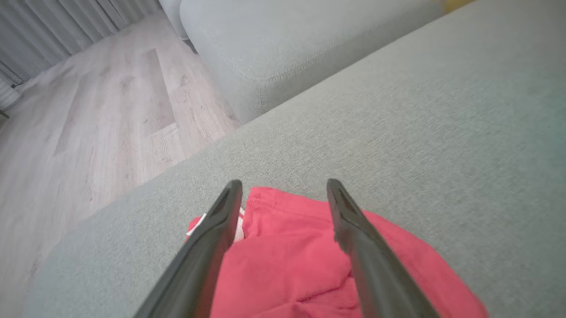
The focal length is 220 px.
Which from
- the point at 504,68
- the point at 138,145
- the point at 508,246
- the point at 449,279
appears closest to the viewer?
the point at 449,279

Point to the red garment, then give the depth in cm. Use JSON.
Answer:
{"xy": [287, 256], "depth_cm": 16.0}

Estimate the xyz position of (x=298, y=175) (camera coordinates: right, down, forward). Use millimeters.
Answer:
(16, 7, 226)

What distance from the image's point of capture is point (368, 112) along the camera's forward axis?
254 mm

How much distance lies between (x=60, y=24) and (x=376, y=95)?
3626 millimetres

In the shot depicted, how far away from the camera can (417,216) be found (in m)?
0.171

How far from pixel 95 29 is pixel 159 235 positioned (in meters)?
3.471

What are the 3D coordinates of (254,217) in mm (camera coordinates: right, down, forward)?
(-26, 44, 199)

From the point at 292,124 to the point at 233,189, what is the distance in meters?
0.203

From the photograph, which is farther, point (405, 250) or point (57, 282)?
point (57, 282)

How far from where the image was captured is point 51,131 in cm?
132.8

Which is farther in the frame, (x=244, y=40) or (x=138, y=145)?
(x=138, y=145)

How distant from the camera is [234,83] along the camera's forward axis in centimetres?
51.6

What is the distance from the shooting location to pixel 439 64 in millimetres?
275

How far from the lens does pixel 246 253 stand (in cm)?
16.0

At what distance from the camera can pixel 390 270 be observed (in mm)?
62

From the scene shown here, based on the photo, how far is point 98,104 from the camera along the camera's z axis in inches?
54.37

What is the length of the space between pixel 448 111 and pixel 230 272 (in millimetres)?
259
